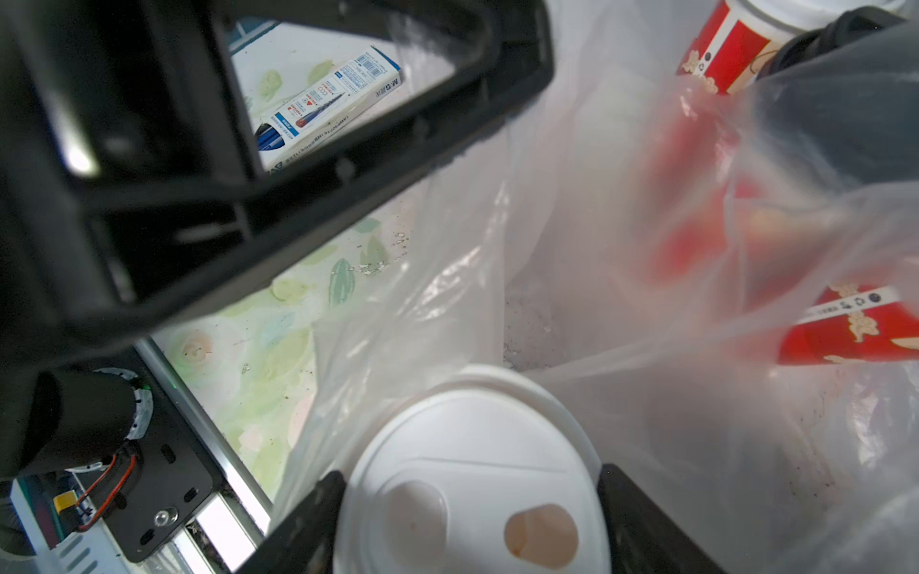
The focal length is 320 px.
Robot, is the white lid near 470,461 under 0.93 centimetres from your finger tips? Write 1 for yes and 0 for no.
0
